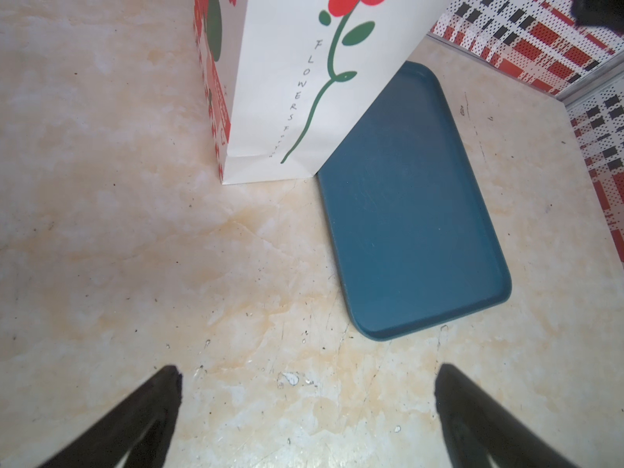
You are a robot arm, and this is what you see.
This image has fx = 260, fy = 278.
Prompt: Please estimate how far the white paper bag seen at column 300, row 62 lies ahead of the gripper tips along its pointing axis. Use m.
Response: 0.127 m

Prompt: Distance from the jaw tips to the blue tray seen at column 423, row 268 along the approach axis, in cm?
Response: 21.9 cm

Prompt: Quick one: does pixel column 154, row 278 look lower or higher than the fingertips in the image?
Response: Higher

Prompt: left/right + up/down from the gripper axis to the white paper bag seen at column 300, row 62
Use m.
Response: Left 0.002 m, up 0.101 m

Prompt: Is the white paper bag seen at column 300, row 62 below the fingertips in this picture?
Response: No

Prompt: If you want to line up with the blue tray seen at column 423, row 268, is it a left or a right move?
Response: Right

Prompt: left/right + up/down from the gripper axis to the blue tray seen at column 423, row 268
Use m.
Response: Right 0.151 m, down 0.105 m

